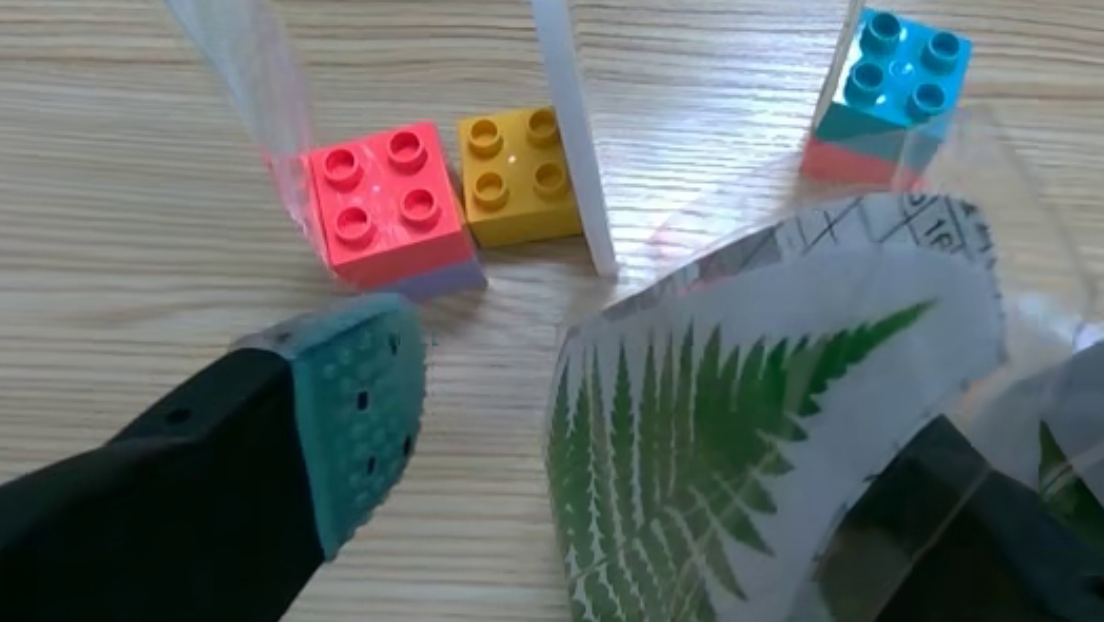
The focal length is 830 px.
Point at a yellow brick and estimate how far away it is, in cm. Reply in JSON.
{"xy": [515, 169], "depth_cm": 22.4}
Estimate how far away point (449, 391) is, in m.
0.227
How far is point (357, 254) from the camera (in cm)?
20.0
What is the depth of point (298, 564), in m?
0.113
